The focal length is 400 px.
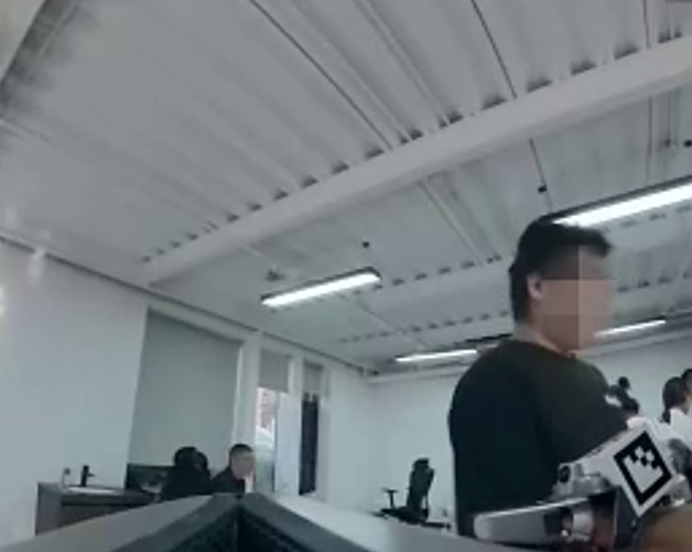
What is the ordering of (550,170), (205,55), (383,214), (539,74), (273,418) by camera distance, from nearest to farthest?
(205,55) < (539,74) < (550,170) < (383,214) < (273,418)

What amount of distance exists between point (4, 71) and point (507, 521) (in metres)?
2.271

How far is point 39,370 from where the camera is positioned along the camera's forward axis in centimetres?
273.6

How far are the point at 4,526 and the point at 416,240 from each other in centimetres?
422.6

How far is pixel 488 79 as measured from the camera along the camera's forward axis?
6.640 ft

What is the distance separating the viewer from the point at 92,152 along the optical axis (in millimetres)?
2220

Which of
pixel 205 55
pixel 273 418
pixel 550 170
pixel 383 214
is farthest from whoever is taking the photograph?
pixel 273 418

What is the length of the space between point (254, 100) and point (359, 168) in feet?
2.649

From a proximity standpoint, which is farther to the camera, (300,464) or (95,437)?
(300,464)

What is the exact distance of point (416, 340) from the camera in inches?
204.88

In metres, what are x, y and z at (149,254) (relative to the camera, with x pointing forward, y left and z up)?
(3.613, 1.890, 0.231)

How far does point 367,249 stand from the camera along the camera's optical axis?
3.682m

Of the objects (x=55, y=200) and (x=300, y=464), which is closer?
(x=55, y=200)

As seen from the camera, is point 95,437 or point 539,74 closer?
point 539,74

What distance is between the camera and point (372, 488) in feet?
16.912

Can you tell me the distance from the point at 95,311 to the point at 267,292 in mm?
1880

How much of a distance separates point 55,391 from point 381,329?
3.755 m

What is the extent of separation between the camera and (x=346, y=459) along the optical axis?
4896 millimetres

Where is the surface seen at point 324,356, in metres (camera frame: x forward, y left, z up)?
(5.211, 0.259, -1.045)

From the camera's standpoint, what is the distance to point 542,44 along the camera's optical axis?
71.44 inches

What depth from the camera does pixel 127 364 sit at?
139.08 inches

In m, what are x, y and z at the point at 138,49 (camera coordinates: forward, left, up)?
(1.631, 0.928, 1.113)

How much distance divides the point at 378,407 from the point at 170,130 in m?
4.693
